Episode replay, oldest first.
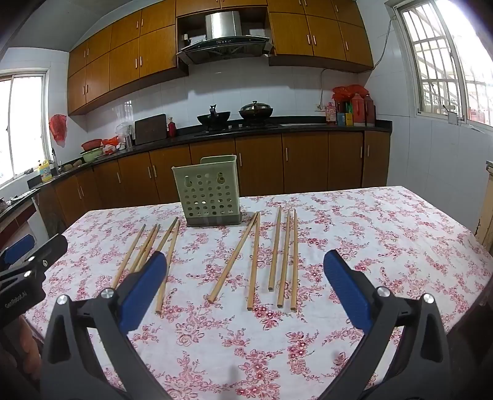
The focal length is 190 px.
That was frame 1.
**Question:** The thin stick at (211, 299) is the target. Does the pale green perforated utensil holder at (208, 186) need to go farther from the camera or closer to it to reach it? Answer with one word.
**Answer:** closer

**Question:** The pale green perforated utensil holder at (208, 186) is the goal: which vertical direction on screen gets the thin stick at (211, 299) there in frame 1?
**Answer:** up

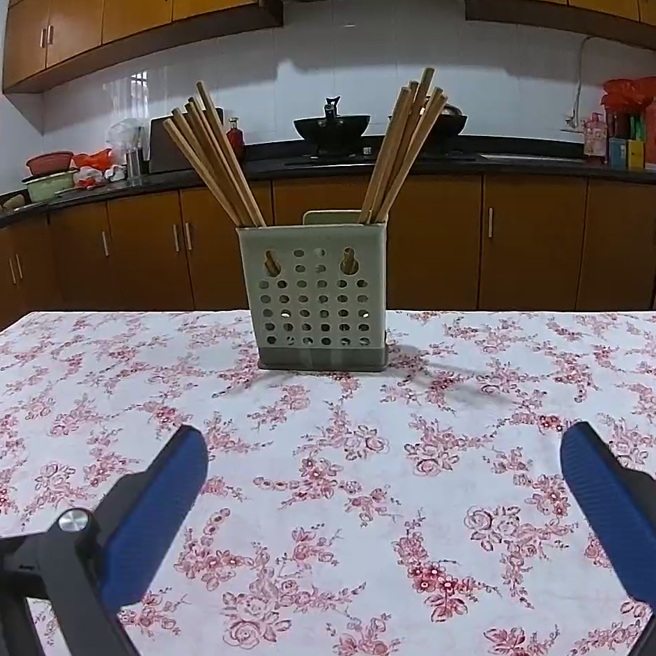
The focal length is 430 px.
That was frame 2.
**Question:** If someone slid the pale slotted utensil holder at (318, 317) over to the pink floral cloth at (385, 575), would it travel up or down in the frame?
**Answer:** down

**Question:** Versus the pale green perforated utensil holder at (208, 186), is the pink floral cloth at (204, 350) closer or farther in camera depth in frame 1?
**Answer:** closer

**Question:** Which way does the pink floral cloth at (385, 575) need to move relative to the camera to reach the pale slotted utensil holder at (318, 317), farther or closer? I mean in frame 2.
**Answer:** farther

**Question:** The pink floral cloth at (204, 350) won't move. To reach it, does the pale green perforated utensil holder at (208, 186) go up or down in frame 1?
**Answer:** down

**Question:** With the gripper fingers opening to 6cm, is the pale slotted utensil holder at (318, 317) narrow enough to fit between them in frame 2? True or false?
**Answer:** false

